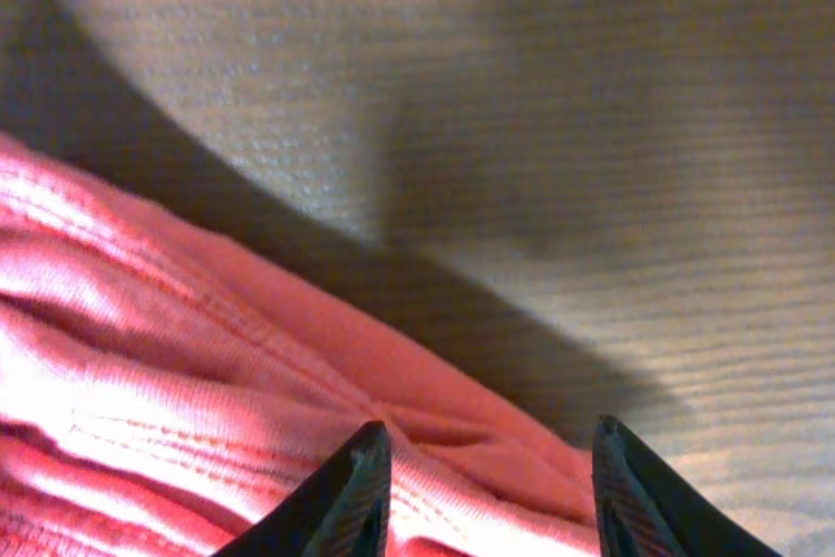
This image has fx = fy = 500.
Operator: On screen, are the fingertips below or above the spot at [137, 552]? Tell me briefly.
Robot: In the frame, the fingertips are above the spot at [137, 552].
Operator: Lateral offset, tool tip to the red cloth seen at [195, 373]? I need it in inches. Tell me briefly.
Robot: 2.6 in to the left, roughly.
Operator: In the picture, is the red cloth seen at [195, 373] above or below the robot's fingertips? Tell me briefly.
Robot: In the picture, the red cloth seen at [195, 373] is above the robot's fingertips.
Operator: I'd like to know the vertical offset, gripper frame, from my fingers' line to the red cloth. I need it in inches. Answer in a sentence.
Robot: That's 0.2 in up, gripper frame.
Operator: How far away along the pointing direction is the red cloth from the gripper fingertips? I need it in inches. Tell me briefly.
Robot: Around 0.8 in to go.
